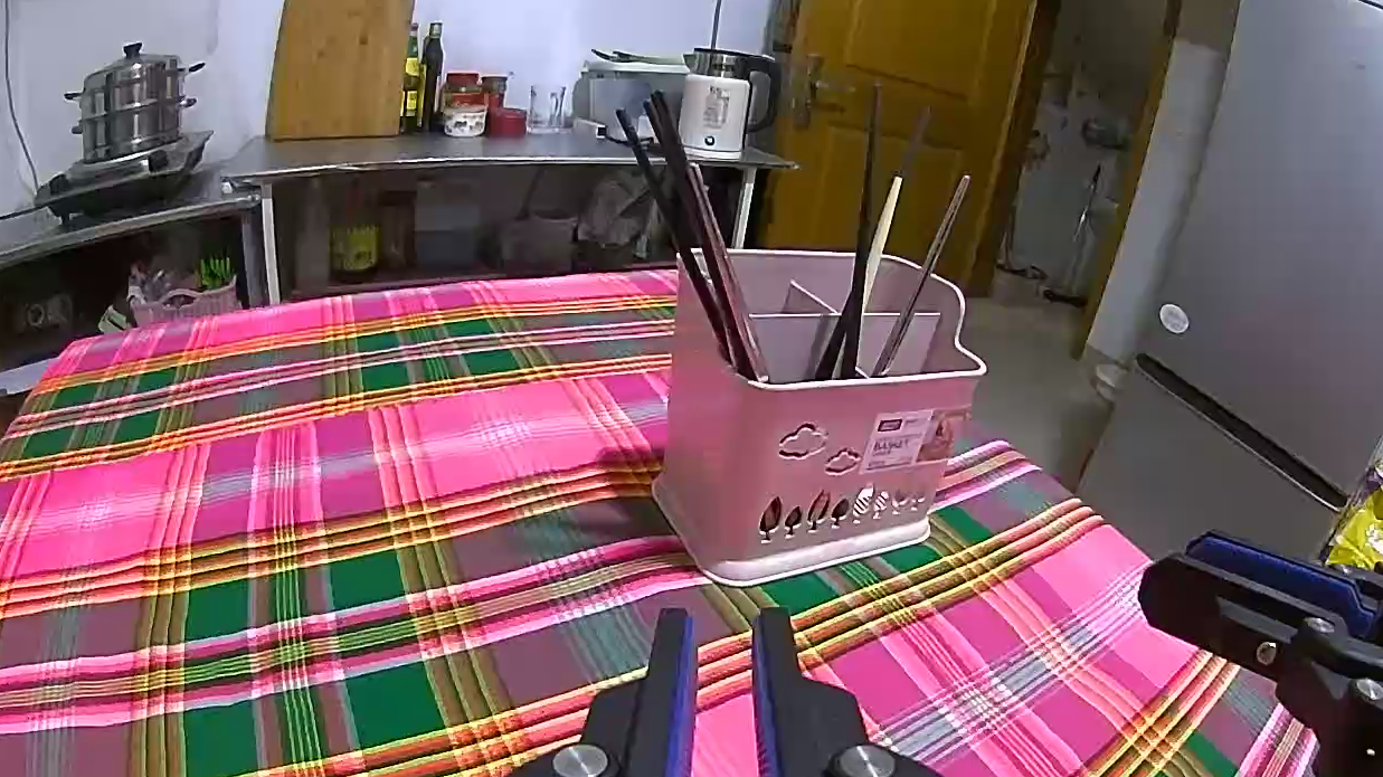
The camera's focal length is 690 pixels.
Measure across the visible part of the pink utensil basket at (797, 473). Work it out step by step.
Physical size ≈ 15.4 cm
Edges: (669, 404), (955, 439)
Size in the image = √((955 - 669)² + (439 - 404)²) = 288 px
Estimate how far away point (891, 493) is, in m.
0.362
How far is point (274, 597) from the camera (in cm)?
26.8
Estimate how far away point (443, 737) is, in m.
0.235
